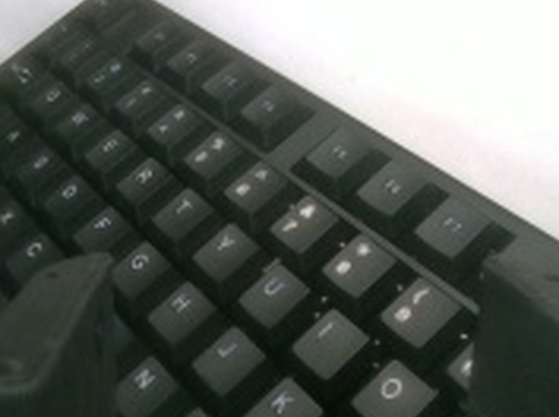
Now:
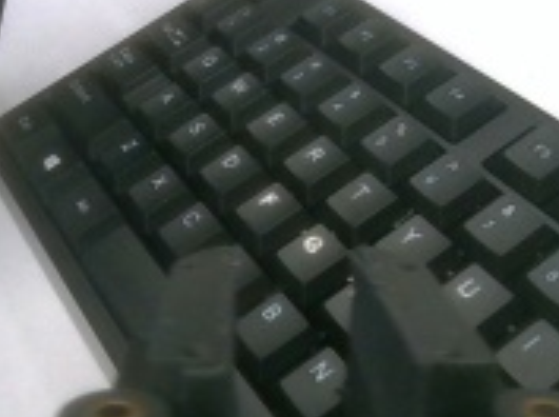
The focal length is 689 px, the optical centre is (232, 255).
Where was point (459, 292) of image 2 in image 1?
[265, 291]
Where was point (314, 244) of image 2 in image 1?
[140, 262]
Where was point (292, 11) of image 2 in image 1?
[128, 39]
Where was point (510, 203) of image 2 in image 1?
[309, 204]
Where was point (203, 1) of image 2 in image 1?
[49, 38]
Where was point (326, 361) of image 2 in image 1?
[149, 369]
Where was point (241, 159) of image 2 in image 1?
[78, 188]
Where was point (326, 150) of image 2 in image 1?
[153, 170]
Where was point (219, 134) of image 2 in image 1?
[60, 165]
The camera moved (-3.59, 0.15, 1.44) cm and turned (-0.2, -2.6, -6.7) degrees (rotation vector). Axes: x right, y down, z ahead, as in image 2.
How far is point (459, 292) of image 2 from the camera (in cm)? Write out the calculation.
Match in image 1: (265, 291)
Lens distortion: small
Corrected for the turn = (265, 291) rotated by (0.2, 2.6, 6.7) degrees = (292, 294)
Parallax in x = 292 - 459 = -167 px
Pixels from centre = 292 - 232 = 60 px
Depth = (focal length × move right - pixels from centre × move ahead) / parallax = (689 × (-3.59) - 60 × 1.44) / (-167) = (-2473.51 - 86.4) / (-167) = -2559.91 / (-167) = 15.3 cm
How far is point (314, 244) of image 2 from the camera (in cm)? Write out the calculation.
Match in image 1: (140, 262)
Lens distortion: small
Corrected for the turn = (140, 262) rotated by (0.2, 2.6, 6.7) degrees = (172, 251)
Parallax in x = 172 - 314 = -142 px
Pixels from centre = 172 - 232 = -60 px
Depth = (focal length × move right - pixels from centre × move ahead) / parallax = (689 × (-3.59) - (-60) × 1.44) / (-142) = (-2473.51 - (-86.4)) / (-142) = -2387.11 / (-142) = 16.8 cm
